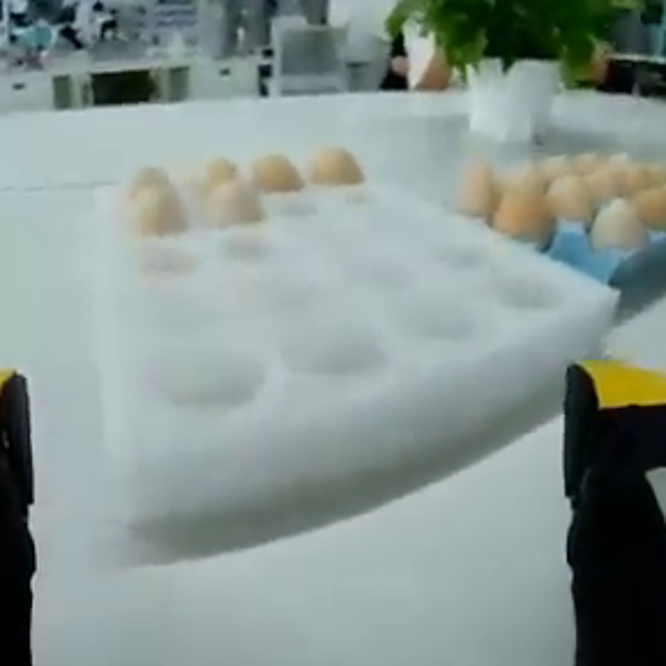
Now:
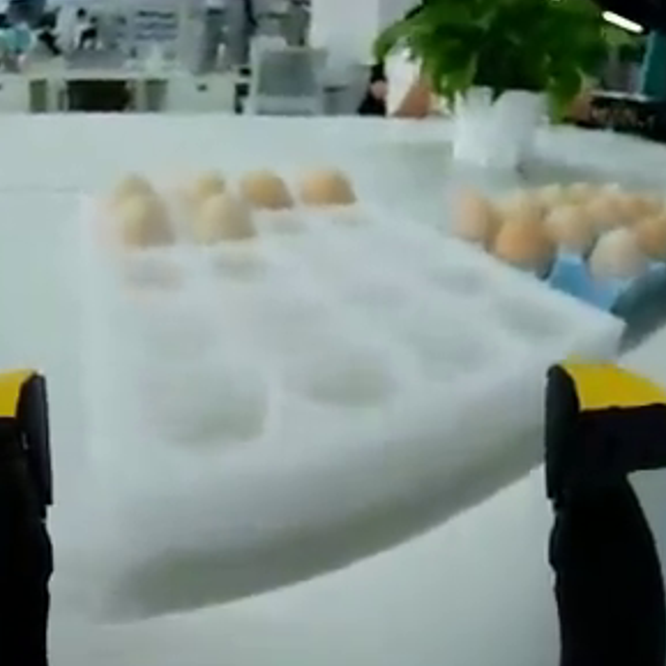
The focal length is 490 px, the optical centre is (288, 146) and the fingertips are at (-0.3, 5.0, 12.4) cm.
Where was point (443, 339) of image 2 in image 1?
[442, 314]
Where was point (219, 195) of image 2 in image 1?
[230, 182]
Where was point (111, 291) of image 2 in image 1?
[125, 280]
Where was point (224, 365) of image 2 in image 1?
[233, 344]
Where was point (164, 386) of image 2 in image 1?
[175, 365]
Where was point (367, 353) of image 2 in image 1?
[368, 329]
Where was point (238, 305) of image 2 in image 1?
[247, 287]
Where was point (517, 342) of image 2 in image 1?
[514, 315]
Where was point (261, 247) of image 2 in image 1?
[270, 230]
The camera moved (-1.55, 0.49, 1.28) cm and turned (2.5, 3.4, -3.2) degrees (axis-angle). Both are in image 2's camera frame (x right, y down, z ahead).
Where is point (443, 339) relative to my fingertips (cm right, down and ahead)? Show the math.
Same point in image 1: (442, 314)
Lens distortion: too large to triangulate
Depth by eye: about 19.3 cm
Right of the camera: about 6.7 cm
Down from the camera: about 8.4 cm
Offset = (right, down, depth) - fingertips = (6.7, 8.4, 19.3) - (-0.3, 5.0, 12.4) = (7.0, 3.4, 6.9) cm
Is that point where the fingertips would close? no
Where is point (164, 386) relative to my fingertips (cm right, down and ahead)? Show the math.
Same point in image 1: (175, 365)
Lens distortion: significant, but it mostly cancels in the depth
With the camera's turn undone = (175, 365) rotated by (-2.5, -3.4, 3.2) degrees = (128, 387)
Disparity in x = 128 - 164 = -36 px
Pixels from centre = 128 - 288 = -160 px
Depth = (focal length * move right - pixels from centre * move ahead) / disparity = (490 * (-1.55) - (-160) * 1.28) / (-36) = (-759.5 - (-204.8)) / (-36) = -554.7 / (-36) = 15.4 cm
Right of the camera: about -4.3 cm
Down from the camera: about 8.4 cm
Offset = (right, down, depth) - fingertips = (-4.3, 8.4, 15.4) - (-0.3, 5.0, 12.4) = (-4.0, 3.4, 3.0) cm
Is that point where the fingertips would close? no
